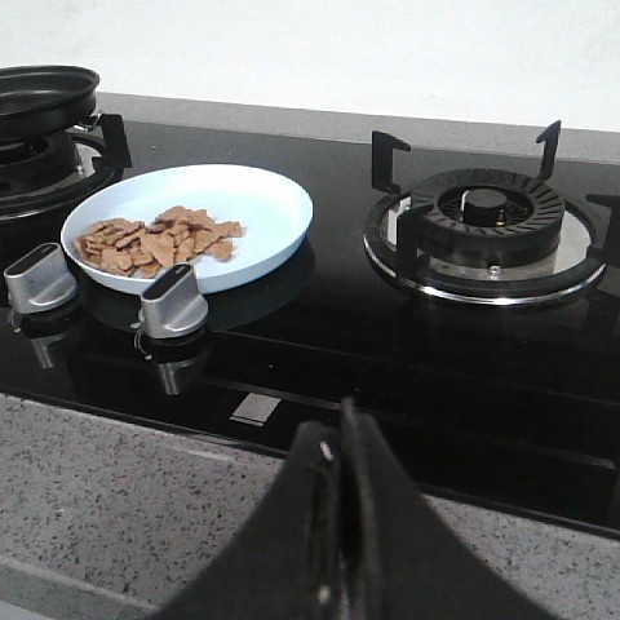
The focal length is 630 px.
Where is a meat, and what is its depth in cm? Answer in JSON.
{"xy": [159, 240], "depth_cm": 45.9}
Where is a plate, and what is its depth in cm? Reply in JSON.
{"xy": [264, 194], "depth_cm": 53.6}
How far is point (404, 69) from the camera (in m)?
0.712
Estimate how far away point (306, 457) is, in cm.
9.6
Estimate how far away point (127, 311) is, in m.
0.421
